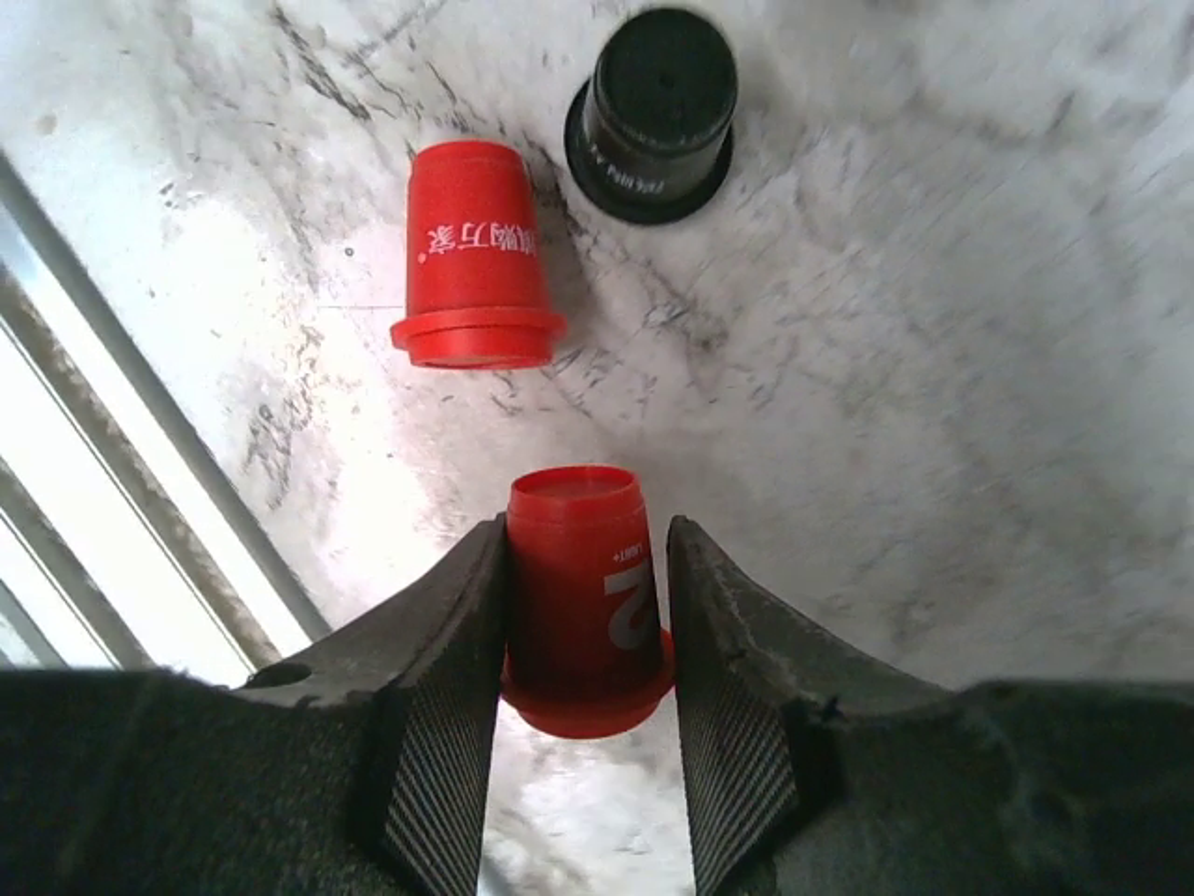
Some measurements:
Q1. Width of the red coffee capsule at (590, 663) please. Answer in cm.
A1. 2.5 centimeters.

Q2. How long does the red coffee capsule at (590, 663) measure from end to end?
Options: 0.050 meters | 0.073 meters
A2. 0.050 meters

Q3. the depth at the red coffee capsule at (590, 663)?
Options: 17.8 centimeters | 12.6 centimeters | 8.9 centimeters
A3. 12.6 centimeters

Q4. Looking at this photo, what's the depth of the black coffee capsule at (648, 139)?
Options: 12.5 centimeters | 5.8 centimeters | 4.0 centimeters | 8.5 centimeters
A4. 12.5 centimeters

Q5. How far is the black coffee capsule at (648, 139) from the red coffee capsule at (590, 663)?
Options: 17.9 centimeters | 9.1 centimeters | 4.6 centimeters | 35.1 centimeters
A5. 9.1 centimeters

